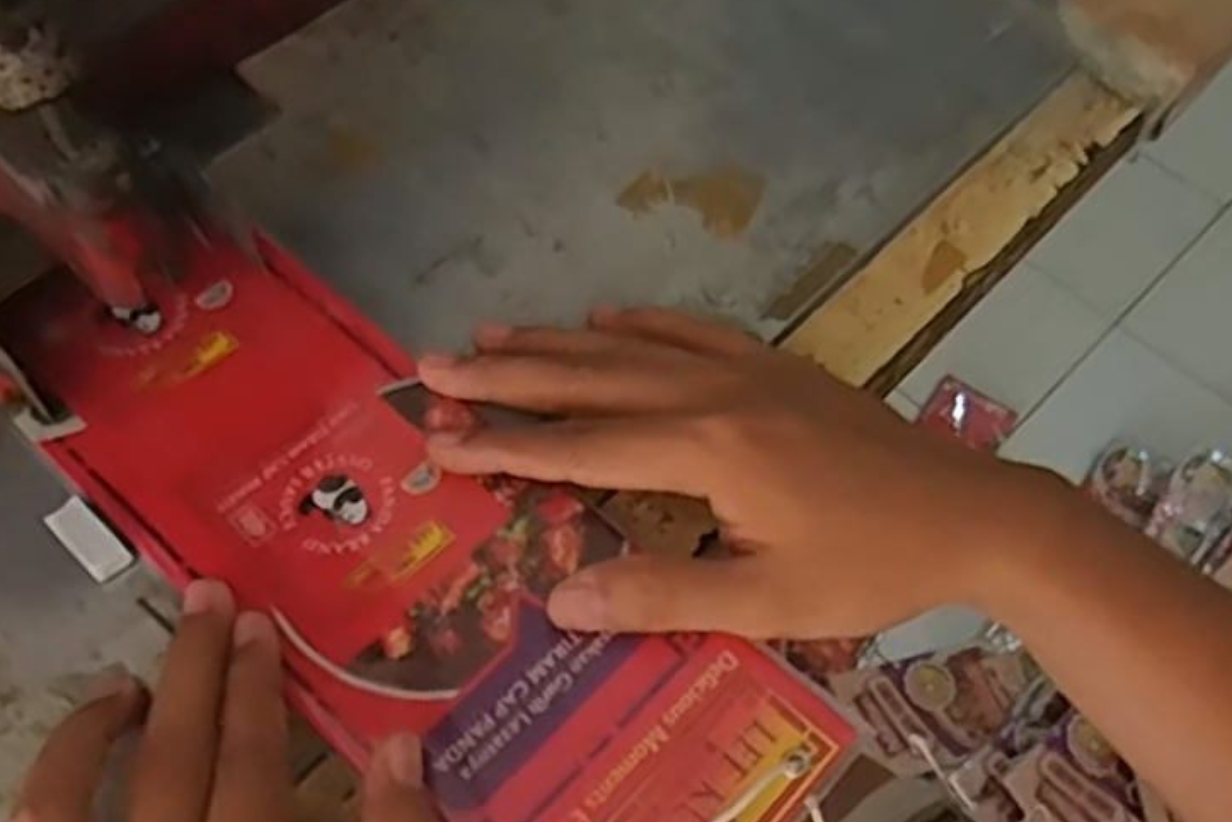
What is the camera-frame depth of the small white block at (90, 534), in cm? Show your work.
Edge pixels: (59, 506), (122, 575)
True size across the line of sight: about 2.8 cm
Size in pixels = sqrt((122 - 59)^2 + (575 - 506)^2) = 93 px
Focal length: about 1160 px
Distance = focal length * true size / size in pixels = 1160 * 2.8 / 93 = 34.9 cm
